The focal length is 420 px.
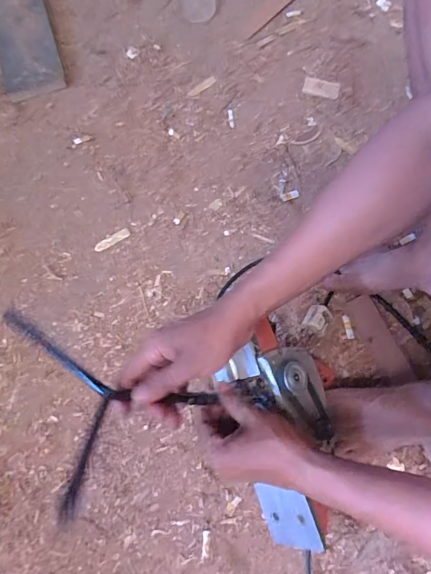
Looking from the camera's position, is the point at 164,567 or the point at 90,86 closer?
the point at 164,567

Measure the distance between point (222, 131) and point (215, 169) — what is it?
0.267 ft

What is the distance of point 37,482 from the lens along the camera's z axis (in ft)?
1.93

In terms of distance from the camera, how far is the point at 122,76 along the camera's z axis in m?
0.79

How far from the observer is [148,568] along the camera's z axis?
55.4 centimetres

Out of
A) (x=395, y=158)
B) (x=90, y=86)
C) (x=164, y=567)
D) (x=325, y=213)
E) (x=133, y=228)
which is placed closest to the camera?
(x=395, y=158)

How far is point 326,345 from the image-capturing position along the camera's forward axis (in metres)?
0.63

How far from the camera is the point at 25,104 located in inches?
30.43

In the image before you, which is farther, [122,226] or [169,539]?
[122,226]

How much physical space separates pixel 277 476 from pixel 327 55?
2.512 ft

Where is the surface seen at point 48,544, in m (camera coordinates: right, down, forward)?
(-0.218, 0.336, 0.569)

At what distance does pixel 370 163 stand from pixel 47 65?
69.8 centimetres

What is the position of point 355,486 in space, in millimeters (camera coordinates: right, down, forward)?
(117, 165, 353)

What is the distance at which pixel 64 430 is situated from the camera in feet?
1.98

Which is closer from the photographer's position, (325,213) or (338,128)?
(325,213)

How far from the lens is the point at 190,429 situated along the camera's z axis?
23.56 inches

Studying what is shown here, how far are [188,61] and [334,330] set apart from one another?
22.77 inches

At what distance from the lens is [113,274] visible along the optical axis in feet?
2.22

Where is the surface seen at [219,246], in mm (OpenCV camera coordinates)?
(7, -67, 678)

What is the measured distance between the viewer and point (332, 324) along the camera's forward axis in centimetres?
63.5

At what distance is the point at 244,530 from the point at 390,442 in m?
0.22

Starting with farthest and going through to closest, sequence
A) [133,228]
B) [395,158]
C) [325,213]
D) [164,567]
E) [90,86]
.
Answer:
[90,86]
[133,228]
[164,567]
[325,213]
[395,158]

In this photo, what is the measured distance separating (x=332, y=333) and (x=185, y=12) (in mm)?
701
